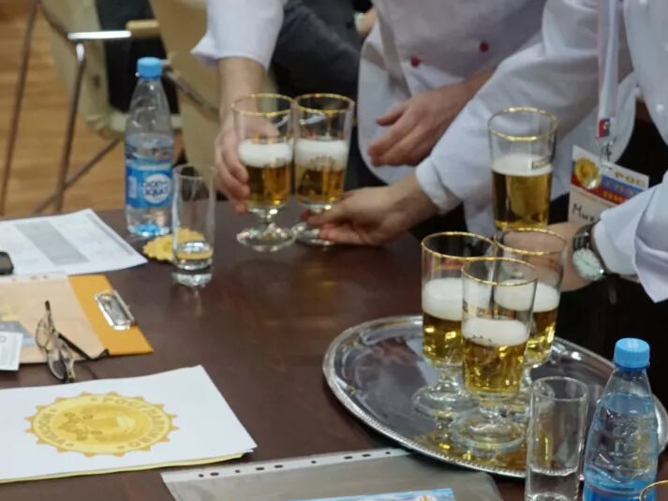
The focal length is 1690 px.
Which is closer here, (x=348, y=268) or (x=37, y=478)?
(x=37, y=478)

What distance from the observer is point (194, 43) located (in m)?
3.21

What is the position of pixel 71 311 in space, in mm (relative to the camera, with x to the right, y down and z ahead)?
(-310, 72, 1987)

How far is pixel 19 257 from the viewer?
2185 mm

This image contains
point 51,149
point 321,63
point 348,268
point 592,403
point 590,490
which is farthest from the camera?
point 51,149

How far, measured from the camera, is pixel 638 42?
189 cm

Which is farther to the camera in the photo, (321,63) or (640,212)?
(321,63)

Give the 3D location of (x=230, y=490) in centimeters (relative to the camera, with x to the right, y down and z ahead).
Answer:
(-10, 23, 161)

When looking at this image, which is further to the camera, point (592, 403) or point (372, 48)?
point (372, 48)

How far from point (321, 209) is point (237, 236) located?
0.12m

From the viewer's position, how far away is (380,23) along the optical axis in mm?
2608

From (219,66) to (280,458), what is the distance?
1096mm

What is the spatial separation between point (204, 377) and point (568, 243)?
1.41 ft

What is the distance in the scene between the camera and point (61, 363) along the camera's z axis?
6.09 feet

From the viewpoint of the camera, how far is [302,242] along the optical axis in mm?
2244

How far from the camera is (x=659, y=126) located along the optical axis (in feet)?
6.18

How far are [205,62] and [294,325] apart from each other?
776 mm

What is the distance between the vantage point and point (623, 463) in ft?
5.02

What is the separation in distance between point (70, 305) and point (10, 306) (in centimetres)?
7

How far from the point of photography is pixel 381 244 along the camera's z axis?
2.25 m

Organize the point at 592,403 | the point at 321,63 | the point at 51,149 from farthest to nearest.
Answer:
the point at 51,149
the point at 321,63
the point at 592,403

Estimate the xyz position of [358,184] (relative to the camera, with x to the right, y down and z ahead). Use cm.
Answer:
(4, -11, 290)

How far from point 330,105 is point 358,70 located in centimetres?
100
